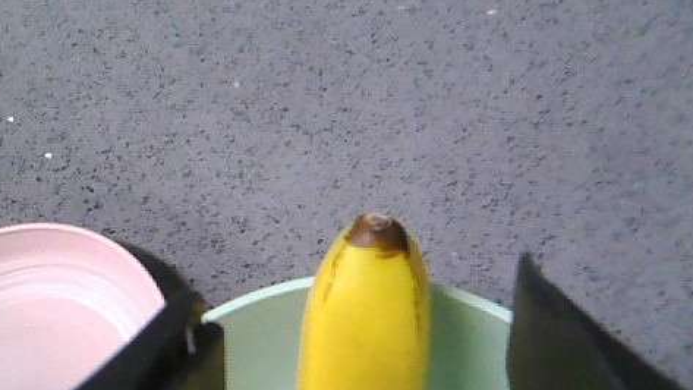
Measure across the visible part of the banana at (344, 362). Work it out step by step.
Real size ≈ 3.6 cm
Endpoints: (300, 359), (426, 369)
Apparent size = √((426 − 300)² + (369 − 359)²) = 126 px
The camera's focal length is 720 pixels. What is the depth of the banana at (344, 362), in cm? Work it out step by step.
Distance from the camera = focal length × real size / apparent size = 720 × 3.6 / 126 = 20.6 cm
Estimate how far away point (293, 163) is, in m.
0.382
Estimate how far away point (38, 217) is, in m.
0.399
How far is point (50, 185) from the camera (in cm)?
41.0
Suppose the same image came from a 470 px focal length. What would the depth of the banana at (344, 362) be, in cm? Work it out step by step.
Distance from the camera = focal length × real size / apparent size = 470 × 3.6 / 126 = 13.4 cm
